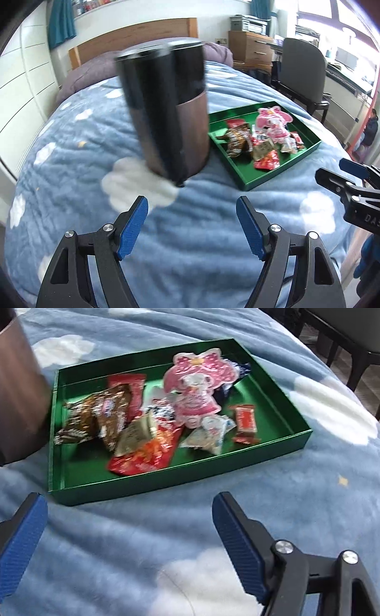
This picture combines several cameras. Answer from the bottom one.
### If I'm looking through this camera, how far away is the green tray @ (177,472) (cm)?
24.8

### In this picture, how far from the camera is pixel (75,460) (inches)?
10.8

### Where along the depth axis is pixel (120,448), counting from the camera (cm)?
27.9

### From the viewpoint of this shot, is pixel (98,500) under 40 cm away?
Yes

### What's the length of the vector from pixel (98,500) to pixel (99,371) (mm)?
217

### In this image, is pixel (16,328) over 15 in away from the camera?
No

